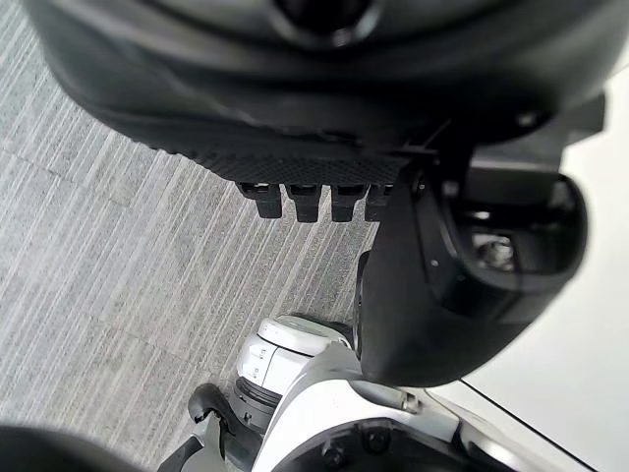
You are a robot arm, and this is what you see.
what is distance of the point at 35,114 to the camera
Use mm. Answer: 574 mm
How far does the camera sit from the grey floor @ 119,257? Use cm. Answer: 58.3 cm
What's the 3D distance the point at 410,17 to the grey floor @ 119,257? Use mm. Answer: 694 mm
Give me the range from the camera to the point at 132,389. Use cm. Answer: 58.2 cm
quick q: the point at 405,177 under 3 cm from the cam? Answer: no
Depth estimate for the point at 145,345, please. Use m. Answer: 0.584 m
